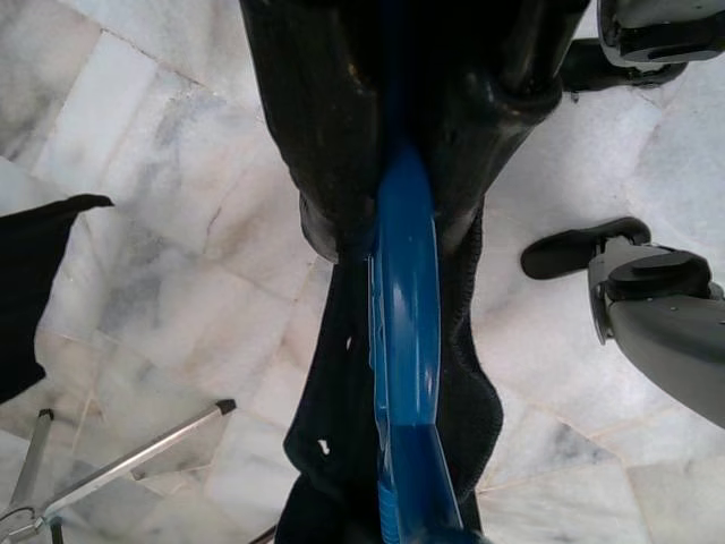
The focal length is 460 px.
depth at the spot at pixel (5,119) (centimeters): 72.9
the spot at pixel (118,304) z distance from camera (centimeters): 82.0
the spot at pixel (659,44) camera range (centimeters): 31.1
